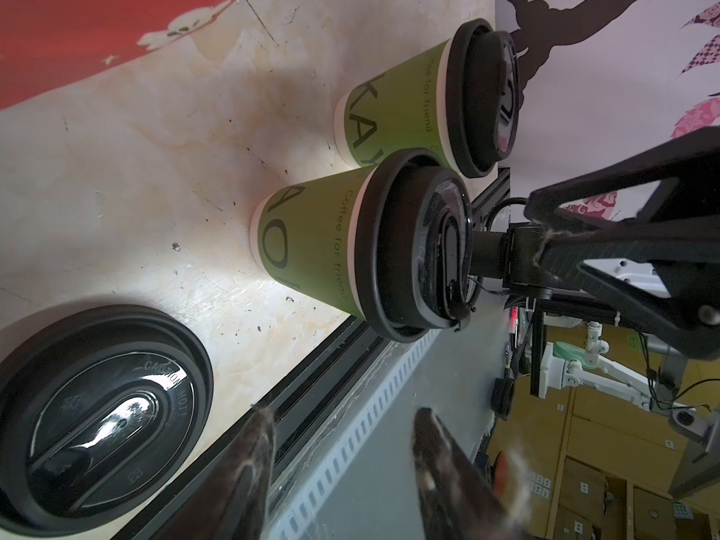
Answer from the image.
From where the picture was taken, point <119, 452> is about 12.7 centimetres away.
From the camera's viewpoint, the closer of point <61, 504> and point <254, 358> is point <61, 504>.
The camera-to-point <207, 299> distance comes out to 17.8 centimetres.
